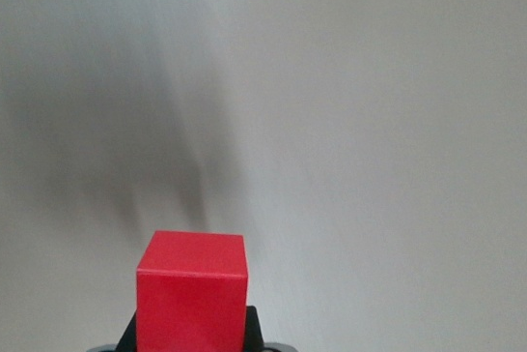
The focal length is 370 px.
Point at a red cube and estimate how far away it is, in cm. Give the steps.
Pixel: (191, 273)
Edge pixels: (137, 297), (245, 301)
Size in pixels = sqrt((245 - 137)**2 + (301 - 297)**2) = 108 px
Actual size ~ 3.5 cm
Distance from the camera = focal length * actual size / size in pixels = 370 * 3.5 / 108 = 12.0 cm
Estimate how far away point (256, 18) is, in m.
0.22
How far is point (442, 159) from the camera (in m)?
0.24
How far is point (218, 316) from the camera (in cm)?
12.1
